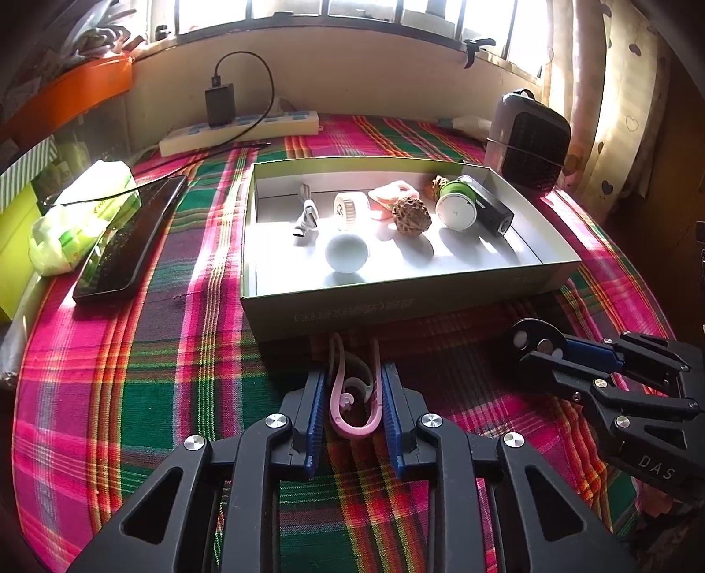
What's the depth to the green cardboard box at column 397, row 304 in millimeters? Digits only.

135

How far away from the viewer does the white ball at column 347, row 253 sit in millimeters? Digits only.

156

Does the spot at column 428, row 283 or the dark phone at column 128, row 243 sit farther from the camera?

dark phone at column 128, row 243

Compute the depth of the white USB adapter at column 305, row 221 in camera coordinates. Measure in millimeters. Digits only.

184

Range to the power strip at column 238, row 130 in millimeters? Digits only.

314

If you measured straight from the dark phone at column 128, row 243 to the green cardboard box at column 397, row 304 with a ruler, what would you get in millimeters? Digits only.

211

